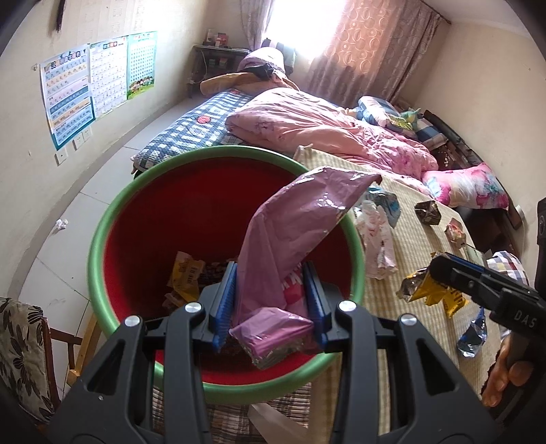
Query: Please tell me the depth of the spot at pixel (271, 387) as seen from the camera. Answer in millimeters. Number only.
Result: 92
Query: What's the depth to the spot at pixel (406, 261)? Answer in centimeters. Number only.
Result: 26.8
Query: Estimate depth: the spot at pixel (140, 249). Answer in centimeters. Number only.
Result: 19.5
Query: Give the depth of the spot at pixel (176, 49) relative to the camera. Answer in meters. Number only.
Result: 1.488
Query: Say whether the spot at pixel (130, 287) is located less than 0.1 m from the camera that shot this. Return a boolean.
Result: false
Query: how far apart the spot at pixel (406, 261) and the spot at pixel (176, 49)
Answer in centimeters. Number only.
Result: 245.2
